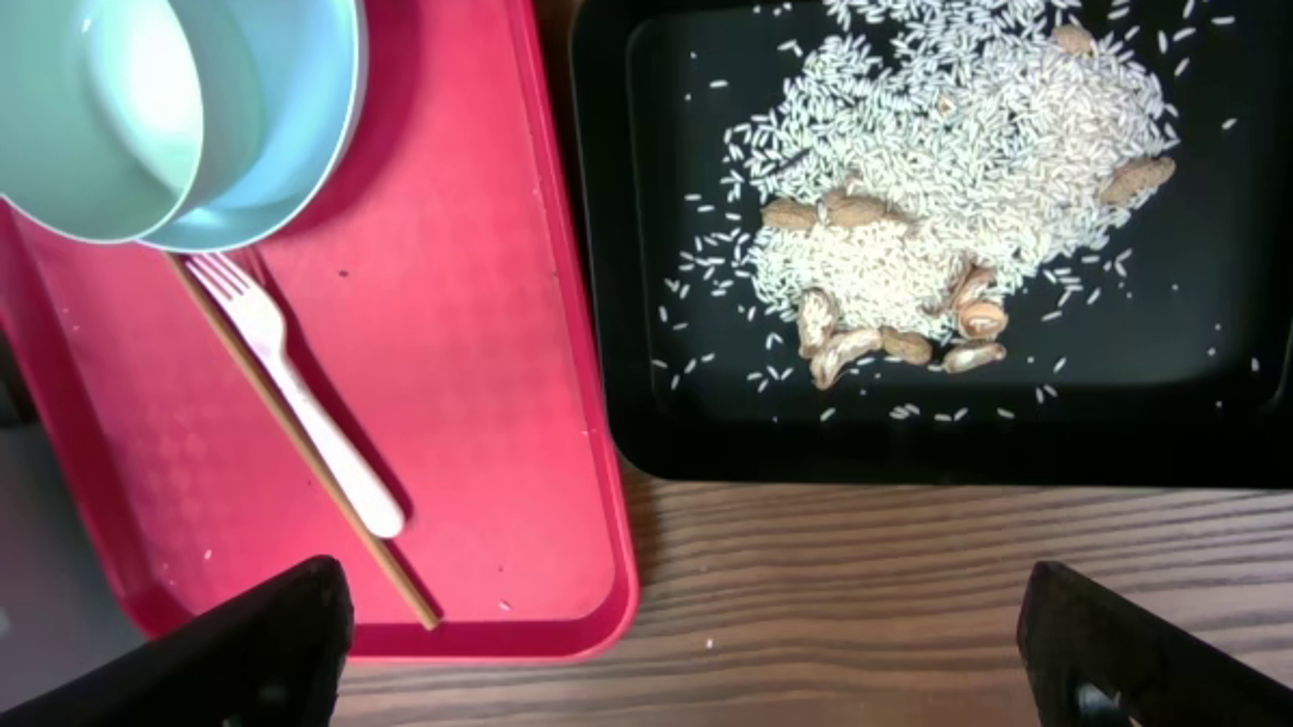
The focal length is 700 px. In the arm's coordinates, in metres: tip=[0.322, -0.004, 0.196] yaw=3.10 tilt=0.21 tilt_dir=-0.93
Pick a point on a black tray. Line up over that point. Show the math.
Black tray: at (1255, 234)
Where the gripper would land: (752, 294)
Gap right in the image ≈ 0.181 m
Gap up in the image ≈ 0.031 m
Image right, in the arm's axes = (cos(yaw), sin(yaw)) = (cos(3.10), sin(3.10)) = (-0.999, 0.042)
Image up, in the arm's axes = (-sin(yaw), cos(yaw)) = (-0.042, -0.999)
Move = gap right · image right + gap up · image up = 0.181 · (-0.999, 0.042) + 0.031 · (-0.042, -0.999) = (-0.182, -0.023) m
New position = tip + move = (0.322, -0.004) + (-0.182, -0.023) = (0.140, -0.027) m
Distance to move = √((-0.182)² + (-0.023)²) = 0.183 m
Already lined up (within 0.02 m)? 0.183 ≥ 0.02, so no
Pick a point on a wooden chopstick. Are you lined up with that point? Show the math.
Wooden chopstick: at (227, 335)
Where the gripper would land: (752, 294)
Gap right in the image ≈ -0.247 m
Gap up in the image ≈ -0.029 m
Image right, in the arm's axes = (cos(yaw), sin(yaw)) = (cos(3.10), sin(3.10)) = (-0.999, 0.042)
Image up, in the arm's axes = (-sin(yaw), cos(yaw)) = (-0.042, -0.999)
Move = gap right · image right + gap up · image up = -0.247 · (-0.999, 0.042) + (-0.029) · (-0.042, -0.999) = (0.248, 0.019) m
New position = tip + move = (0.322, -0.004) + (0.248, 0.019) = (0.570, 0.015) m
Distance to move = √(0.248² + 0.019²) = 0.249 m
Lined up (within 0.02 m)? 0.249 ≥ 0.02, so no
